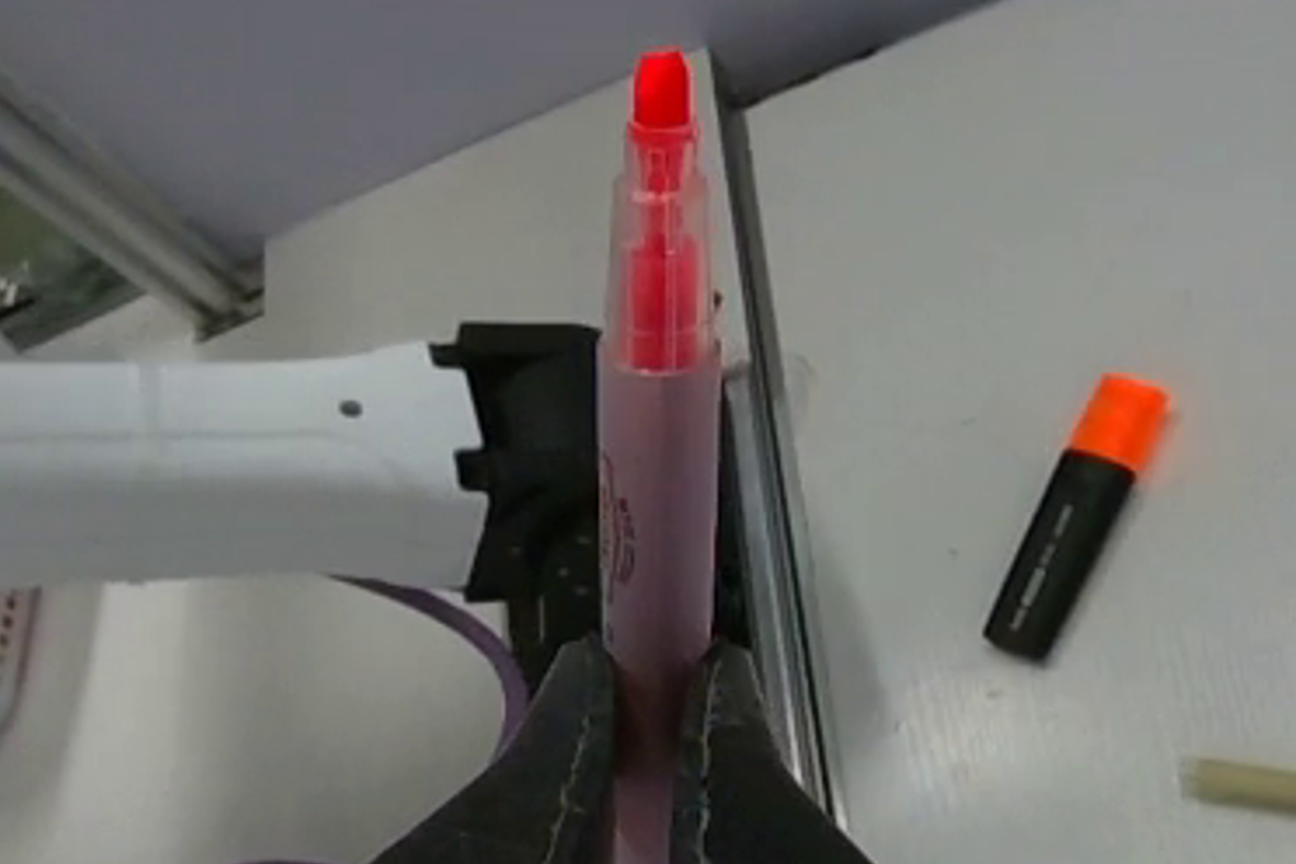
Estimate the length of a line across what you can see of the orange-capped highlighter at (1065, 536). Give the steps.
Real size ≈ 10.4 cm
Opposite edges: (1009, 649), (1141, 384)
Size in pixels = √((1141 - 1009)² + (649 - 384)²) = 296 px
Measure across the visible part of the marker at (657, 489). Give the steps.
Real size ≈ 1.1 cm
Opposite edges: (600, 489), (715, 489)
Size in pixels = 715 - 600 = 115 px
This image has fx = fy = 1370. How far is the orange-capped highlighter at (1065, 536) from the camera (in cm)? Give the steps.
Distance = focal length · real size / size in pixels = 1370 · 10.4 / 296 = 48.1 cm
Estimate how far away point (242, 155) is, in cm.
69.0
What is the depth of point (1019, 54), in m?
0.59
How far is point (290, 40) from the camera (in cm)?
63.6
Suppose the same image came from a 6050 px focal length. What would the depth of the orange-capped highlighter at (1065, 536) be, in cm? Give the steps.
Distance = focal length · real size / size in pixels = 6050 · 10.4 / 296 = 212.6 cm
